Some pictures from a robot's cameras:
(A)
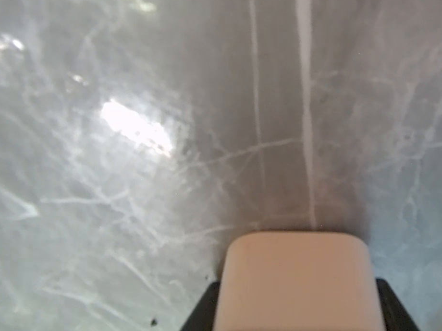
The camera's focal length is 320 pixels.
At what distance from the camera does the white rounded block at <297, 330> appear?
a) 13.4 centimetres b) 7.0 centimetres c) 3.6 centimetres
b

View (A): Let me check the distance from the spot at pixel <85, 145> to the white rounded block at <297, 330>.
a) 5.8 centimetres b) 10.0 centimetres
a

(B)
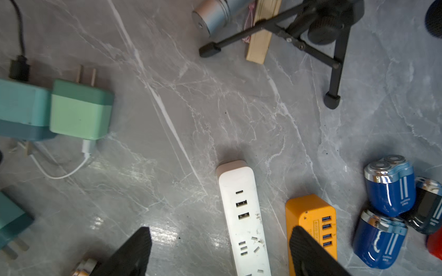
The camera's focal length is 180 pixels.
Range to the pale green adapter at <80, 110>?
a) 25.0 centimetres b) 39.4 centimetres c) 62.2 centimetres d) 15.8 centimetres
d

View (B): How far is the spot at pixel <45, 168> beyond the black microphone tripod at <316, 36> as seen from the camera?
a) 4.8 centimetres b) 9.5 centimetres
a

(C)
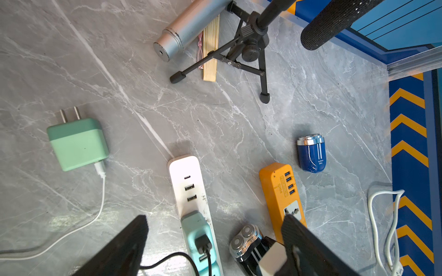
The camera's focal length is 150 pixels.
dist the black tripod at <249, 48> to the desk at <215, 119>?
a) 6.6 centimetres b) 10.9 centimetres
b

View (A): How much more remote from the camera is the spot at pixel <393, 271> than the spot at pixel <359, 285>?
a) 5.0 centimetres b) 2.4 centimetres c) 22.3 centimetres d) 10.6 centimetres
b

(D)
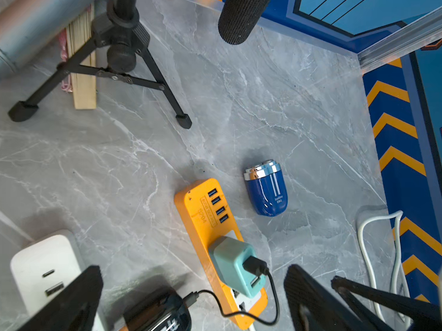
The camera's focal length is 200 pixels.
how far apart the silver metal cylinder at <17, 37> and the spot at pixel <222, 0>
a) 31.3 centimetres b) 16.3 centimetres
a

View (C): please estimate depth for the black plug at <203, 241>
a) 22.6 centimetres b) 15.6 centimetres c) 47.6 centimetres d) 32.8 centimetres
b

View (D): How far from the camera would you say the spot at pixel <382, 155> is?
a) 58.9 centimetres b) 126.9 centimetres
a

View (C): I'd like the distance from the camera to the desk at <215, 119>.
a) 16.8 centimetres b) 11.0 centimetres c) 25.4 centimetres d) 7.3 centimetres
c

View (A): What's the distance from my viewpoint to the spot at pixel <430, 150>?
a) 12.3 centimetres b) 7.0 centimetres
b

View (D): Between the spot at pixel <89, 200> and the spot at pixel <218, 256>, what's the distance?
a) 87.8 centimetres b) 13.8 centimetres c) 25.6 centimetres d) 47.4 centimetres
b

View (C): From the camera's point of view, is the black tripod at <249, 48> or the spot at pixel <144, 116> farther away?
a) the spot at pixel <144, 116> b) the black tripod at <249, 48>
a

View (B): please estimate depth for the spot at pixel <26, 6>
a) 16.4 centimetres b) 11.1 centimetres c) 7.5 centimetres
a

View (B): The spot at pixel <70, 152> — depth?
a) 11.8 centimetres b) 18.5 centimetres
b

